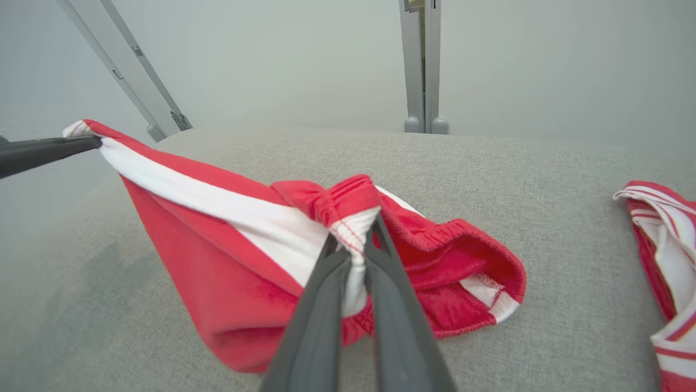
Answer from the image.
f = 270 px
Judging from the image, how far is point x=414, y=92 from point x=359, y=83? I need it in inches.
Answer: 5.5 inches
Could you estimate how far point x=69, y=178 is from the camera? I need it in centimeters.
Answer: 85.6 centimeters
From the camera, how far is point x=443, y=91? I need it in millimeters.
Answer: 602 millimeters
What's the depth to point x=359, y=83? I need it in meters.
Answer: 0.678 meters
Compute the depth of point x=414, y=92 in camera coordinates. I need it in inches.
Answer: 25.0 inches
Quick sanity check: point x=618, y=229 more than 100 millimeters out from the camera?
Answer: yes
